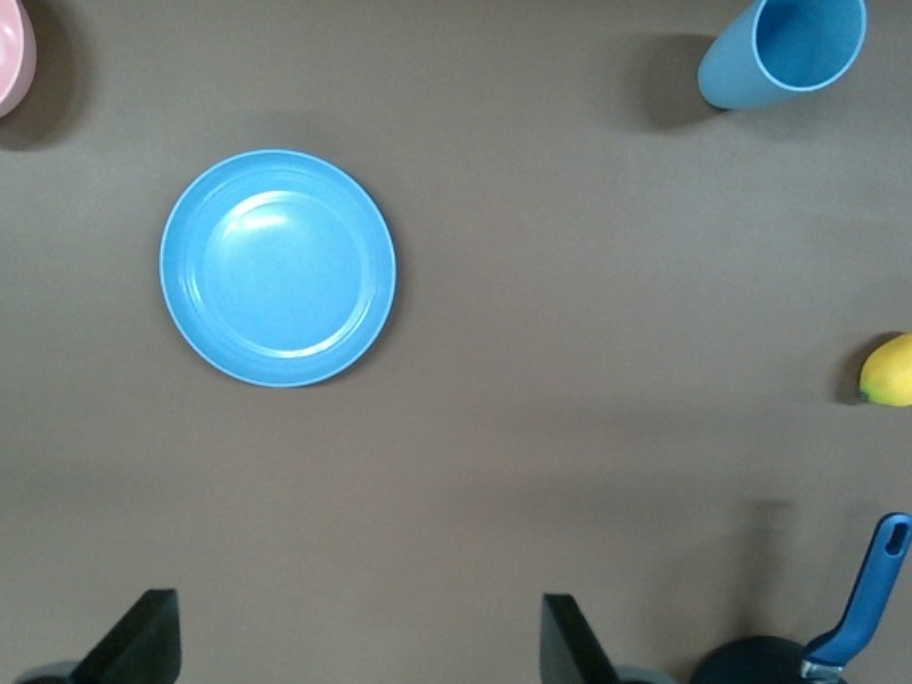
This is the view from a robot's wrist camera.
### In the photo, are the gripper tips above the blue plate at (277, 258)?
No.

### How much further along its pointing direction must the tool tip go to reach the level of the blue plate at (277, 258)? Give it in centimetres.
About 38.9 centimetres.

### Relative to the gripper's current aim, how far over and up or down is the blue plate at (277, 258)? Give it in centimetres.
Left: 9.8 centimetres / up: 12.5 centimetres.

